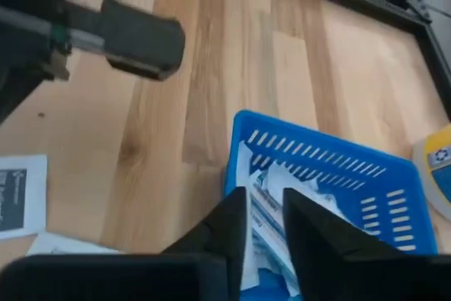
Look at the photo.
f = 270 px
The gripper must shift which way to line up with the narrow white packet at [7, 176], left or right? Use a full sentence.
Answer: With respect to the fingers, the narrow white packet at [7, 176] is located on the left.
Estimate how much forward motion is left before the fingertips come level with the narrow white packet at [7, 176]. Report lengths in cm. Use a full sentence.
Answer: The fingertips would draw level with the narrow white packet at [7, 176] after a forward move of 4.9 cm.
